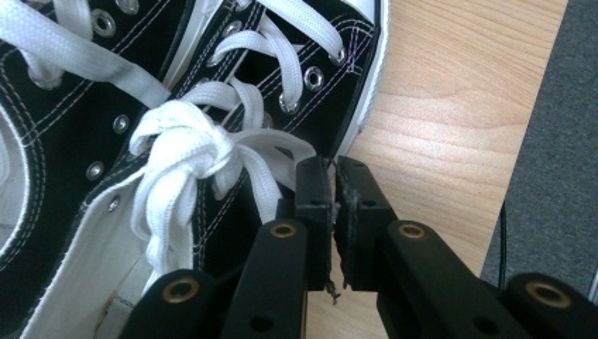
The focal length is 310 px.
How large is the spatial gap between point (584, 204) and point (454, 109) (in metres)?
0.84

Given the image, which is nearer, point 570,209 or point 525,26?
point 525,26

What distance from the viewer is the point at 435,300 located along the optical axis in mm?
51

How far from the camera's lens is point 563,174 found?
0.75 meters

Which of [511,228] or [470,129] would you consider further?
[511,228]

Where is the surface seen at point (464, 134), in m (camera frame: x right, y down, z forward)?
(0.094, -0.020, 0.173)

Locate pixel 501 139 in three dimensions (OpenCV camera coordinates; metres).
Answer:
(0.116, -0.017, 0.173)

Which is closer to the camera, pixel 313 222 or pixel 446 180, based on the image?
pixel 313 222

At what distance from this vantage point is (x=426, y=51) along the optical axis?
180 mm

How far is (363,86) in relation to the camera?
129mm

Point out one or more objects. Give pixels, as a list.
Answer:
- knotted laces (182, 149)

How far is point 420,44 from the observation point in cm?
18.0

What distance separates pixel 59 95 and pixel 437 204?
177 mm

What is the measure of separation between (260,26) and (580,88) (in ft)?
3.25

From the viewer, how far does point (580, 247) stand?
72.9 cm

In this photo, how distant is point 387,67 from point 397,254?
0.14 m

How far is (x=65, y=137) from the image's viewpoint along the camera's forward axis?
10.8 centimetres

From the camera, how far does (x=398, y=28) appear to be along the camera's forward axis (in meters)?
0.18
